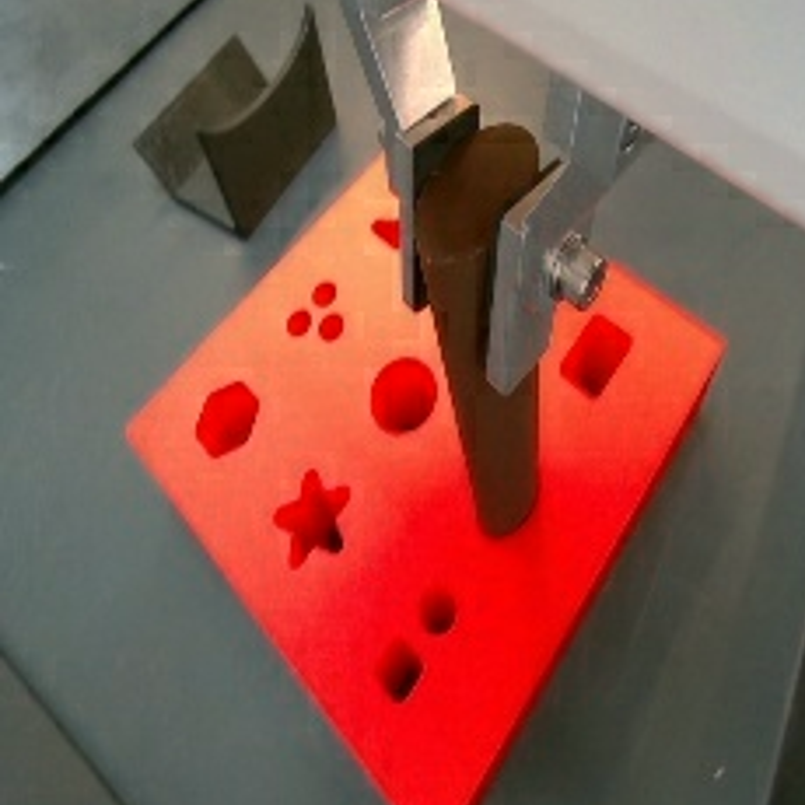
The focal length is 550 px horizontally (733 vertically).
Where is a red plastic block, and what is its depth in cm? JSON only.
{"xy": [337, 512], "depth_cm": 27.8}
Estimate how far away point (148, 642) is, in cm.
30.0
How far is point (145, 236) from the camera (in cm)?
43.3
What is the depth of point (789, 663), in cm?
26.4
